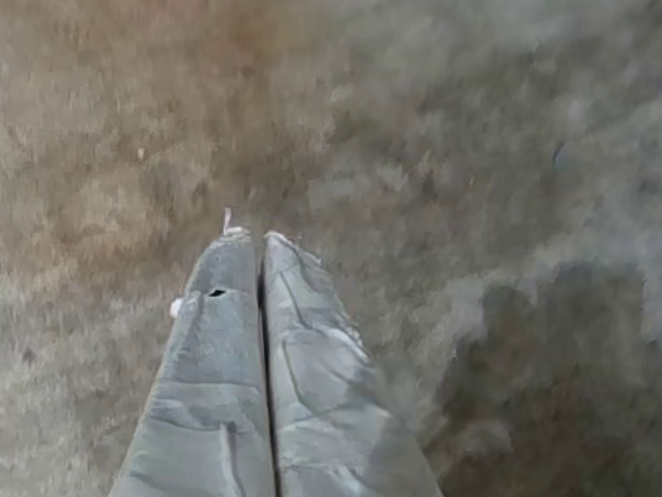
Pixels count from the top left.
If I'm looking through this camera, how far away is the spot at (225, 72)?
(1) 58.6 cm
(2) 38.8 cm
1
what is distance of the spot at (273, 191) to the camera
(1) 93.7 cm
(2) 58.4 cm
2
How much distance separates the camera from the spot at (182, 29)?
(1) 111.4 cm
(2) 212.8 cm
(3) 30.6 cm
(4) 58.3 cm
4
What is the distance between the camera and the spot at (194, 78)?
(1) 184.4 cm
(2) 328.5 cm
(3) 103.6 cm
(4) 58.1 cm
4
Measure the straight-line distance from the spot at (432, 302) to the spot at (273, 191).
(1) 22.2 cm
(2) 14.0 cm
2
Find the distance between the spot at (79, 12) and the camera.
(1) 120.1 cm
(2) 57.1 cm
2
